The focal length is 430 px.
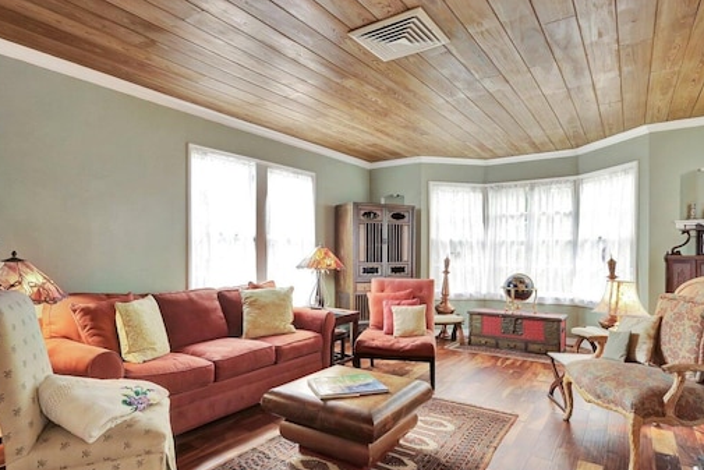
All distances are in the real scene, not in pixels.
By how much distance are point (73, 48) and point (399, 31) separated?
7.09 feet

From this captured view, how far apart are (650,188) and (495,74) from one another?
8.80ft

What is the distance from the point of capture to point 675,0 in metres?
2.37

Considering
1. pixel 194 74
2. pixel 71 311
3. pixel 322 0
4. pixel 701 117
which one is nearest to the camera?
pixel 322 0

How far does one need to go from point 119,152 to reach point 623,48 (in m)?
3.76

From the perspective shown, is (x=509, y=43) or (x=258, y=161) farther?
(x=258, y=161)

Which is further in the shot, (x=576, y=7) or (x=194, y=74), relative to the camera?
(x=194, y=74)

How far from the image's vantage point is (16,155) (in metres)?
2.84

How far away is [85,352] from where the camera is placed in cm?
239

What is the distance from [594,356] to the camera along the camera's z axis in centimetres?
325

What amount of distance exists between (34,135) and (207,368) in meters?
2.01

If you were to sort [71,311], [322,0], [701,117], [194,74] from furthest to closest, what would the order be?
1. [701,117]
2. [194,74]
3. [71,311]
4. [322,0]

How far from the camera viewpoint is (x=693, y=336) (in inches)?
102

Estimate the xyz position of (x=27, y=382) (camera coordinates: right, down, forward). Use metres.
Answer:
(-1.28, 0.58, 1.62)

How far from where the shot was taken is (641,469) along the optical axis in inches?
95.1

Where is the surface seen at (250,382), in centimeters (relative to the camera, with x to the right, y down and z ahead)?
(-77, 112, 316)

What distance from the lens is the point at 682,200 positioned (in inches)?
183

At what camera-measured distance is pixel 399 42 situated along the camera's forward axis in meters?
2.76

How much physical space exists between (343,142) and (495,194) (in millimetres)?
2427

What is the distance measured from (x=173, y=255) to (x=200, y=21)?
209 centimetres

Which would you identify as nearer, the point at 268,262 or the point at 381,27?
the point at 381,27

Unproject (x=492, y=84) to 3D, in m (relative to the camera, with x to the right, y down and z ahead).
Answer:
(1.12, -1.19, 3.51)

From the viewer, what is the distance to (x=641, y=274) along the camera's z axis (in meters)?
4.85
